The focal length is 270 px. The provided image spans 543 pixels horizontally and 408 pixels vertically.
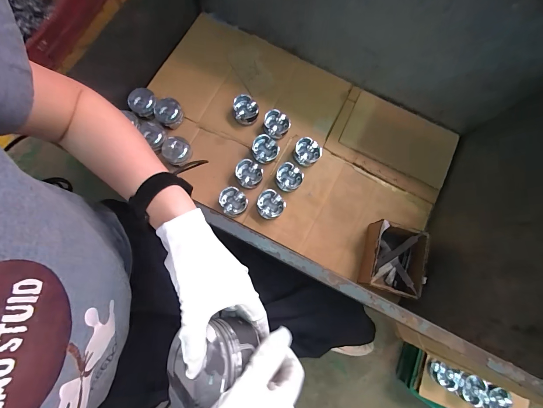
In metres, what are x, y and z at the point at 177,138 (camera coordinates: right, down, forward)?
(-0.291, -0.203, 0.843)

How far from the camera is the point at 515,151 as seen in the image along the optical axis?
0.87 m

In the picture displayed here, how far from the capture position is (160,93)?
3.002 feet

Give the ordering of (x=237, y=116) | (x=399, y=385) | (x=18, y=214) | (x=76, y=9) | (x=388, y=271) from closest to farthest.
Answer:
1. (x=18, y=214)
2. (x=388, y=271)
3. (x=237, y=116)
4. (x=399, y=385)
5. (x=76, y=9)

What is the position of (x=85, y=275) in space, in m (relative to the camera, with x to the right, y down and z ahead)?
(-0.161, 0.061, 0.235)

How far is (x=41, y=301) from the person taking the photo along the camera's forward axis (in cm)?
19.4

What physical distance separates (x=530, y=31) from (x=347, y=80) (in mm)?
485

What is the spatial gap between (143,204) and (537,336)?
620 mm

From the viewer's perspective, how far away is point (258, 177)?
0.87 meters

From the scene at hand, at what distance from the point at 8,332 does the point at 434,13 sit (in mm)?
908

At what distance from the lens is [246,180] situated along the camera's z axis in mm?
831

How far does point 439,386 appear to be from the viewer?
32.83 inches

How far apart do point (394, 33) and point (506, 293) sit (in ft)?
2.24

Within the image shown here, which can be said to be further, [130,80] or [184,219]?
[130,80]

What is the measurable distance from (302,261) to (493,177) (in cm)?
96.6

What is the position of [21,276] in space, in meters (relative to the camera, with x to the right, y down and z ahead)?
(-0.168, 0.049, 0.183)

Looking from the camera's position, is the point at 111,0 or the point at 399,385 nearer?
the point at 399,385

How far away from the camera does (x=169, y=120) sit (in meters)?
0.85

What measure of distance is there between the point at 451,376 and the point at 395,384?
21.7cm

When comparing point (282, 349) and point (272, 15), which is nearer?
point (282, 349)

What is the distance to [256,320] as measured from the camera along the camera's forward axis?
28.3cm

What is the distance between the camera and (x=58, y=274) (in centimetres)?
20.6

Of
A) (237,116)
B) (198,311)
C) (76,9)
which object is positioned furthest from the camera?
(76,9)
